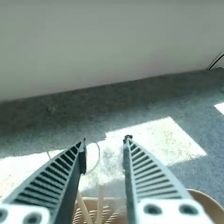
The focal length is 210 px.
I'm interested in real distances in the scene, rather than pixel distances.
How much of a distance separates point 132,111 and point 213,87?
290 mm

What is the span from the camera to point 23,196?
0.082 meters

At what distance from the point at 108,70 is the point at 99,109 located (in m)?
0.098

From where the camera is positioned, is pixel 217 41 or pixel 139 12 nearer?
pixel 139 12

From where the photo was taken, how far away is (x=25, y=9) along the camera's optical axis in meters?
0.312

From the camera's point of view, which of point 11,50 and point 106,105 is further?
point 106,105

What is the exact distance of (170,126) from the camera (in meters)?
0.515

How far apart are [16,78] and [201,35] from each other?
0.451 metres

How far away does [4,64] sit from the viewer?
38.0cm

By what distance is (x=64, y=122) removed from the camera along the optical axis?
458mm

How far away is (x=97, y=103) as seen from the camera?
20.22 inches

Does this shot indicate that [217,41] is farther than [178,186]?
Yes

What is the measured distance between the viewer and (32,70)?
0.419 metres

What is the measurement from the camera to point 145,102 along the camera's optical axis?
1.803ft

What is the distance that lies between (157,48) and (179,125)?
7.63 inches

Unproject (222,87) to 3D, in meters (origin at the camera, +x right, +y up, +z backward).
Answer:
(0.334, 0.075, -0.662)

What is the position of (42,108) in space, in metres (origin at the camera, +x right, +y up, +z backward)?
(-0.158, 0.007, -0.468)
